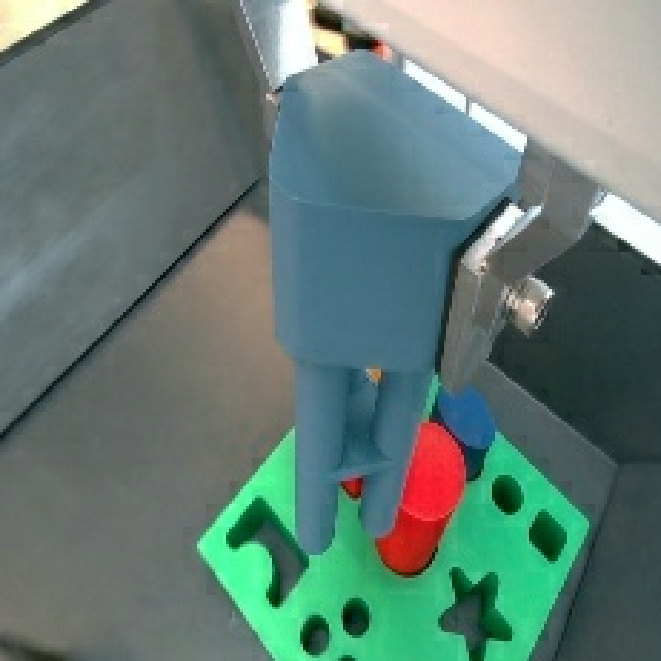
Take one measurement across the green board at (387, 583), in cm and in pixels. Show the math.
Real span: about 26.4 cm
Edge pixels: (224, 583), (562, 583)
Span in the image = 562 - 224 = 338 px
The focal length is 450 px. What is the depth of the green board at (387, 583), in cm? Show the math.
Depth = focal length * real span / span in the image = 450 * 26.4 / 338 = 35.1 cm
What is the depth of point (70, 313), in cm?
46.0
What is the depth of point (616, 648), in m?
0.345
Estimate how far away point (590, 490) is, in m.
0.436
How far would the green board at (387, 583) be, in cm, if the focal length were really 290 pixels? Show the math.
Depth = focal length * real span / span in the image = 290 * 26.4 / 338 = 22.7 cm
